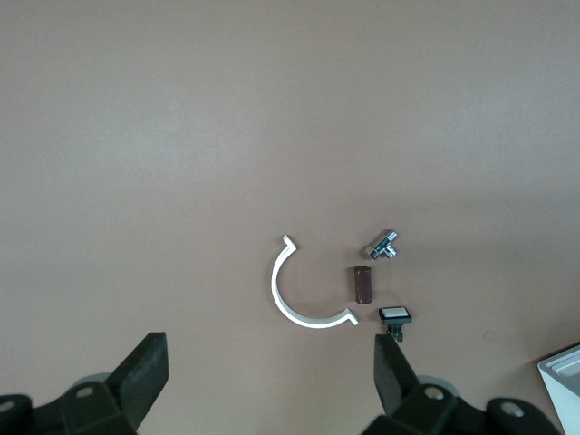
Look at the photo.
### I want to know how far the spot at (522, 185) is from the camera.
Approx. 60.1 cm

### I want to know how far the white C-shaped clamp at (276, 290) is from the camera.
Approx. 60.7 cm

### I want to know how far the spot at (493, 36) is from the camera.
Approx. 56.4 cm

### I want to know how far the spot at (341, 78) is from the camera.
Approx. 57.2 cm

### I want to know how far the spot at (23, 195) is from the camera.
Approx. 59.9 cm

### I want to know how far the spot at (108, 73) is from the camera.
Approx. 57.0 cm

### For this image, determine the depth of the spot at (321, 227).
Approx. 60.9 cm

